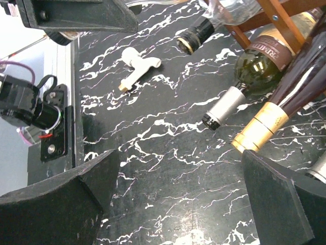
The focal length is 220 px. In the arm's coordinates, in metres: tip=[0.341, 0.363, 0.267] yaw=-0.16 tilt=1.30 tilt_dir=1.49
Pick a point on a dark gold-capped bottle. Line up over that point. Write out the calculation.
Dark gold-capped bottle: at (313, 71)
Where the gripper would land: (223, 192)
Gap right in the picture ≈ 0.122 m
Gap up in the picture ≈ 0.099 m
Picture right, in the arm's axes = (cos(yaw), sin(yaw)) = (cos(-0.16), sin(-0.16)) = (0.987, -0.159)
Picture up, in the arm's axes = (-sin(yaw), cos(yaw)) = (0.159, 0.987)
Move = gap right · picture right + gap up · picture up = 0.122 · (0.987, -0.159) + 0.099 · (0.159, 0.987) = (0.136, 0.078) m
Goal = tip + move = (0.341, 0.363) + (0.136, 0.078) = (0.477, 0.441) m
Length of the move = √(0.136² + 0.078²) = 0.157 m
Lined up before moving (within 0.02 m)? 0.157 ≥ 0.02, so no
